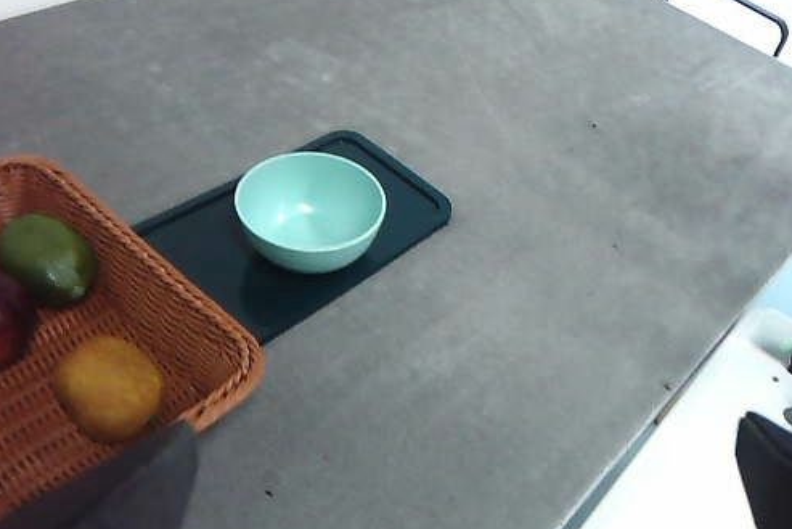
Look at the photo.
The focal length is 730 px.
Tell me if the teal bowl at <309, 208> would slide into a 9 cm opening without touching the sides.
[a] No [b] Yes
a
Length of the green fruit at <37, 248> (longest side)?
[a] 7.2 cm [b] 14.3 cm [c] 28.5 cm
a
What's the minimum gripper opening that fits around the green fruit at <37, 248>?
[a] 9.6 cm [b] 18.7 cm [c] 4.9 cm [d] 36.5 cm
c
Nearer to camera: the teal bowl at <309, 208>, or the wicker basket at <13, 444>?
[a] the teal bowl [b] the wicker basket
b
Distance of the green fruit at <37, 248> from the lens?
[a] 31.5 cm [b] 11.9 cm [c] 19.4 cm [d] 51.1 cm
d
